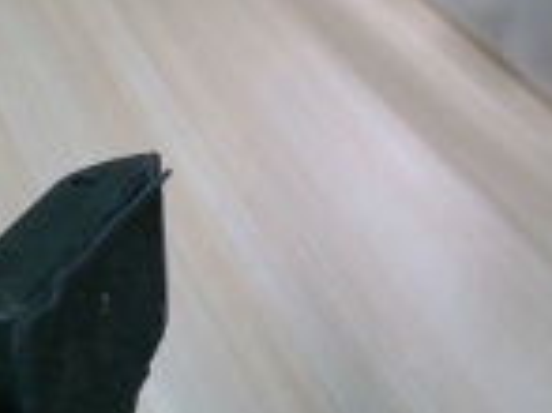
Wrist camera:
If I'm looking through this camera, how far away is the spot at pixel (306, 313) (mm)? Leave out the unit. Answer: 184
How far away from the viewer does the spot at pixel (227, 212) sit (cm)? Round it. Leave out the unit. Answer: 20
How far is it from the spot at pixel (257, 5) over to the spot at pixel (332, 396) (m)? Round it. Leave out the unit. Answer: 0.12
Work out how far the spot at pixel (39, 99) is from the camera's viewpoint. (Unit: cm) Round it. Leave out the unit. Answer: 23
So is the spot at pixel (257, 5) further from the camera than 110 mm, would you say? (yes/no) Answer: yes
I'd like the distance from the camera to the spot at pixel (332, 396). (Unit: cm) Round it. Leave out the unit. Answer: 17
